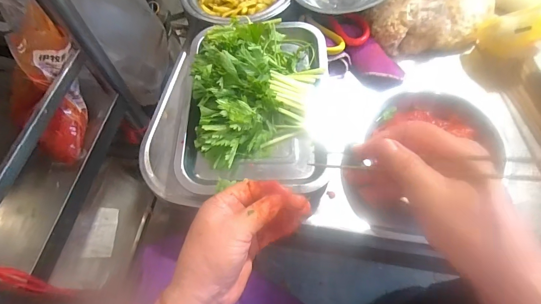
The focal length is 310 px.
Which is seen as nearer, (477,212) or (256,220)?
(477,212)

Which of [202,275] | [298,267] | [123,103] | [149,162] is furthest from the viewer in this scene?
[298,267]

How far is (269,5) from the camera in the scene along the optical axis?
495 millimetres

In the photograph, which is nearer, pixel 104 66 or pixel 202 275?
pixel 202 275

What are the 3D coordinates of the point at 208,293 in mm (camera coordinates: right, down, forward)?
(-49, 112, 249)

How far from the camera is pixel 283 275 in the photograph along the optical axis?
2.755 ft

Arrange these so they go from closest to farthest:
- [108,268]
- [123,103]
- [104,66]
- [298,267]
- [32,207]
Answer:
[32,207], [104,66], [123,103], [108,268], [298,267]

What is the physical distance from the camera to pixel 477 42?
0.481 meters

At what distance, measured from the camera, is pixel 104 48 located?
526 millimetres

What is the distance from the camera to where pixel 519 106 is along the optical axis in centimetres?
43.9

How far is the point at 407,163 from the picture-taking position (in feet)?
0.698

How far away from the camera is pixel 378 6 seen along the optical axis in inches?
18.51

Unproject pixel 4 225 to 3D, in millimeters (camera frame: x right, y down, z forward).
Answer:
(-388, 108, 460)

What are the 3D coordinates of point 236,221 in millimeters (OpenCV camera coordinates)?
(-29, 59, 264)

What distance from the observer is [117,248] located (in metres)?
0.681

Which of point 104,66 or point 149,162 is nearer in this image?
point 149,162

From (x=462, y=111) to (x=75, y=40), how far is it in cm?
53.7

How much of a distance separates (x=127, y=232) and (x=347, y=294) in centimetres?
58.8

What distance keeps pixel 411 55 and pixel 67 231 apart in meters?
0.592

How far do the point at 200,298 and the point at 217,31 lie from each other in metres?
0.335

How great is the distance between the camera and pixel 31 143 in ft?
1.338

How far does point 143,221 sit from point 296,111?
0.530 metres
